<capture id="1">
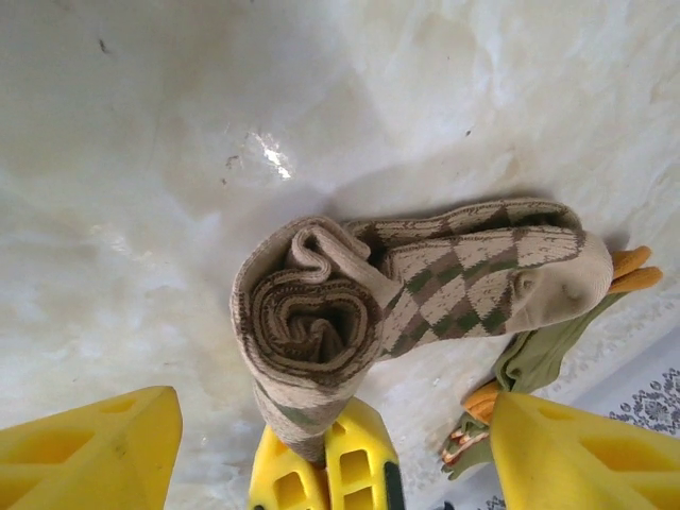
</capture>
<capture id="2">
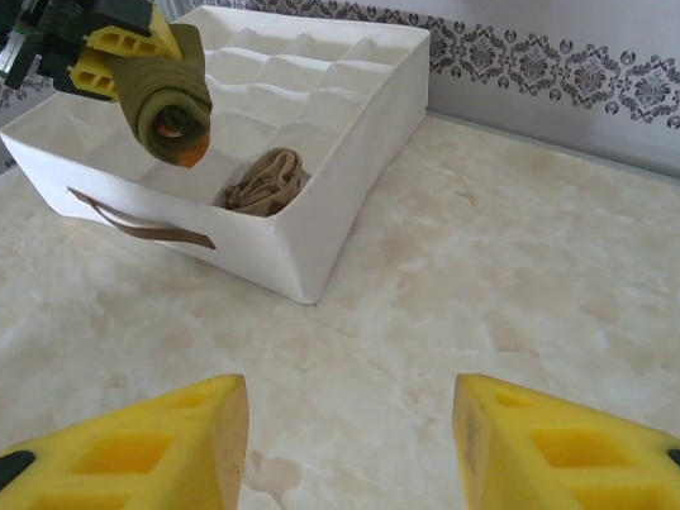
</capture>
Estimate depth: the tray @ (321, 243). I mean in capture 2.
approximately 407 mm
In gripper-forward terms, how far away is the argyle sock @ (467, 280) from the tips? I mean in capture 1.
approximately 90 mm
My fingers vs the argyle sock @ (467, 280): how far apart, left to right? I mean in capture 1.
57 mm to the right
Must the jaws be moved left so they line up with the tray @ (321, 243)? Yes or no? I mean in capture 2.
yes
